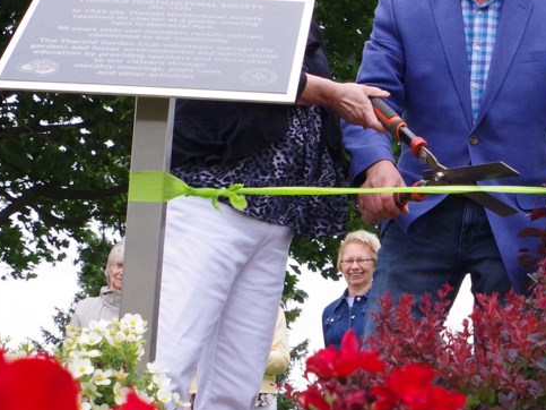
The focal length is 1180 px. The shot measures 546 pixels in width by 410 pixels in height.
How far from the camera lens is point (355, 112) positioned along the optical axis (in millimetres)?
4097

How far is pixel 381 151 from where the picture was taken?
13.7 feet

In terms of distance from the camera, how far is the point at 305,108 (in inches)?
181

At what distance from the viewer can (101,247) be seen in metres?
18.0

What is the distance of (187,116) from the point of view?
4.40m

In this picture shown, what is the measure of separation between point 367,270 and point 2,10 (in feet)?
24.4

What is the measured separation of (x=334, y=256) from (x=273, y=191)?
1208cm

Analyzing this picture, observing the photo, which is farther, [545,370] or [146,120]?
[146,120]

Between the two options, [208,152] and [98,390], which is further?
[208,152]

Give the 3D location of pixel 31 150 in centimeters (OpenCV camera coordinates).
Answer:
(-332, -75, 1616)

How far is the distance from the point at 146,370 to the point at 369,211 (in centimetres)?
109

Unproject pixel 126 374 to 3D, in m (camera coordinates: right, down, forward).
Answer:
(-0.41, 0.47, 3.30)

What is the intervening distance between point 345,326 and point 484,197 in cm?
315

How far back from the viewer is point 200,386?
4.65 m

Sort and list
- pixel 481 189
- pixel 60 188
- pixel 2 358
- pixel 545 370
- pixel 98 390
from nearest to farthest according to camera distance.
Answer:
pixel 2 358 < pixel 545 370 < pixel 98 390 < pixel 481 189 < pixel 60 188

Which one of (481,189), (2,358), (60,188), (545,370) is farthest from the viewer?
(60,188)

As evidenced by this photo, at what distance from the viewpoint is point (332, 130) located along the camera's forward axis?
4.68 m

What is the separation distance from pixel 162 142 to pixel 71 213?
13.4 metres

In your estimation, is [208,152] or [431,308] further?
[208,152]

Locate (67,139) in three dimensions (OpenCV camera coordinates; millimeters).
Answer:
(-2691, -850, 15414)

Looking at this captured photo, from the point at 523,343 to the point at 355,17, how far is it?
39.5 ft

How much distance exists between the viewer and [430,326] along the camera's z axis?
10.2ft

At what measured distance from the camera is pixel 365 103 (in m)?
4.08
